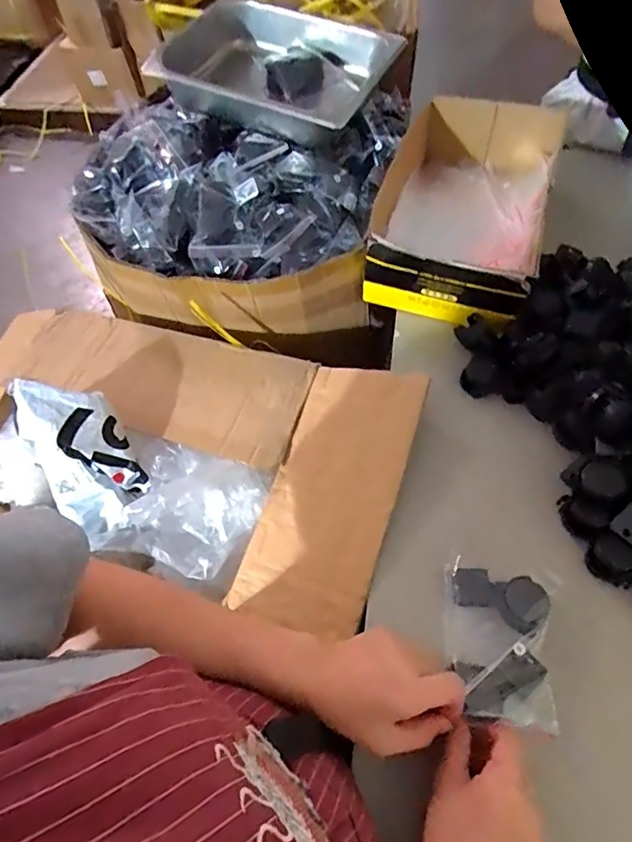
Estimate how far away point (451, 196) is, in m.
0.647
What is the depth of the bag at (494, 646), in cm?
44.5
